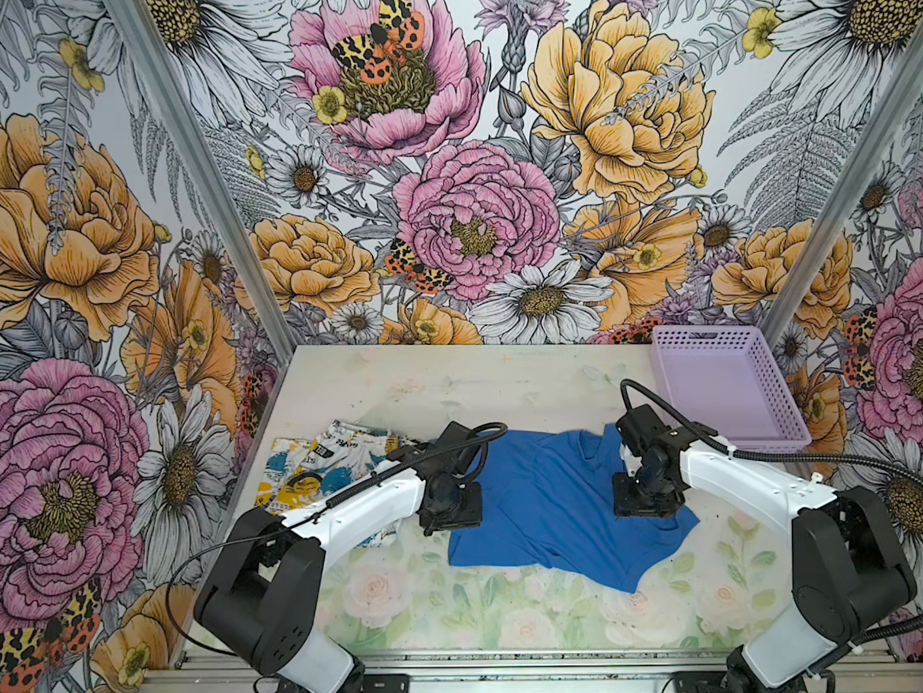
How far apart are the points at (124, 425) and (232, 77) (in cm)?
58.3
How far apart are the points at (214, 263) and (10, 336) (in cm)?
44.9
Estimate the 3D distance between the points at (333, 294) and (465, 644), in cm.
79.8
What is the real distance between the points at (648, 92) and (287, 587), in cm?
90.3
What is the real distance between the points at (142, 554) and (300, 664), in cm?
41.7
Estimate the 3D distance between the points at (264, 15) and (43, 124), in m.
0.35
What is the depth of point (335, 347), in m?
1.26
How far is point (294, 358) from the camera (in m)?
1.23
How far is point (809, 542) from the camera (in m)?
0.46
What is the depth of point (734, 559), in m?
0.90
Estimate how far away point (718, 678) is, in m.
0.77
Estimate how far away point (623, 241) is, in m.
1.05
